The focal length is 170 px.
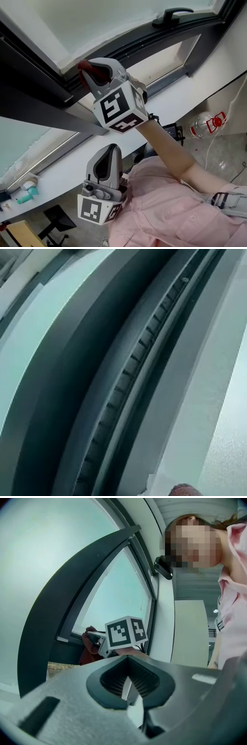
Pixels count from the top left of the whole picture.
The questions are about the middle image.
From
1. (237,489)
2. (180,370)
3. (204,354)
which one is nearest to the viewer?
(237,489)

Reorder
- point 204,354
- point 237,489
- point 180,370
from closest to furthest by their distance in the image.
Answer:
point 237,489 < point 180,370 < point 204,354

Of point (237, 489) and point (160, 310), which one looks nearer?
point (237, 489)

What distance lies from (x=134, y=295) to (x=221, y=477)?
0.649 feet

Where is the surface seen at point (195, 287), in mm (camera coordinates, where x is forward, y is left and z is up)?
(192, -73, 101)

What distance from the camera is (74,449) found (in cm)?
13.0

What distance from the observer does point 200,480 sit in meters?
0.129

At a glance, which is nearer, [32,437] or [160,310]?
[32,437]

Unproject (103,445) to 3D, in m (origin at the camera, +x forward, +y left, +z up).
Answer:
(0.133, 0.018, -0.055)

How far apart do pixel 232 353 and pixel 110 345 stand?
0.133 metres

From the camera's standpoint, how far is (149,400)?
0.495ft

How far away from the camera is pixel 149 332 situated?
0.534 ft

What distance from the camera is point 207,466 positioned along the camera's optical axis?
0.436 ft

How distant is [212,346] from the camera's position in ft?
0.660

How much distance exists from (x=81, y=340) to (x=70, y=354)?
0.014m

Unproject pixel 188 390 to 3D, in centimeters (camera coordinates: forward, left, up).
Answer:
(18.9, -7.2, -1.8)

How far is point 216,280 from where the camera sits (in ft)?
0.698

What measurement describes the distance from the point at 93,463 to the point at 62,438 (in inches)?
1.35

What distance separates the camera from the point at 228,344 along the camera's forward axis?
0.623 ft

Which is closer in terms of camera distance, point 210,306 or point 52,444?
point 52,444

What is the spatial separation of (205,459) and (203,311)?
170 mm

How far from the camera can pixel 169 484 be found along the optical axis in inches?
5.76

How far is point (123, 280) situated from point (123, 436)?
0.482 feet
